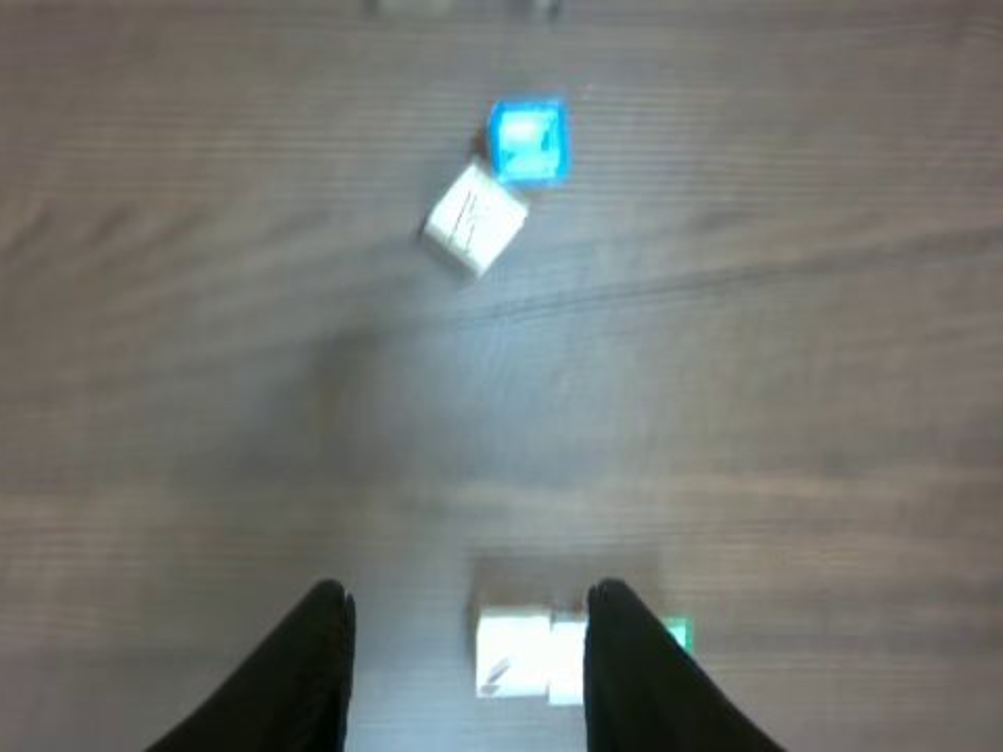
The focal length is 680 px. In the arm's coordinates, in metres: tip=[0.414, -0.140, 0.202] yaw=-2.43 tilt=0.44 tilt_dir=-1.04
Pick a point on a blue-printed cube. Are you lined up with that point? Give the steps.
Blue-printed cube: pixel (529, 122)
Spot straight below the gripper: (418, 441)
Error right in the picture ≈ 0.042 m
Error up in the picture ≈ 0.130 m
Picture right, in the arm's axes = (cos(yaw), sin(yaw)) = (cos(-2.43), sin(-2.43)) = (-0.757, -0.653)
Picture up, in the arm's axes = (-sin(yaw), cos(yaw)) = (0.653, -0.757)
Move = error right × picture right + error up × picture up = 0.042 × (-0.757, -0.653) + 0.130 × (0.653, -0.757) = (0.053, -0.126) m
Target = tip + move = (0.414, -0.140) + (0.053, -0.126) = (0.467, -0.266) m
Distance to move = √(0.053² + (-0.126)²) = 0.137 m
Lined up (within 0.02 m)? 0.137 ≥ 0.02, so no
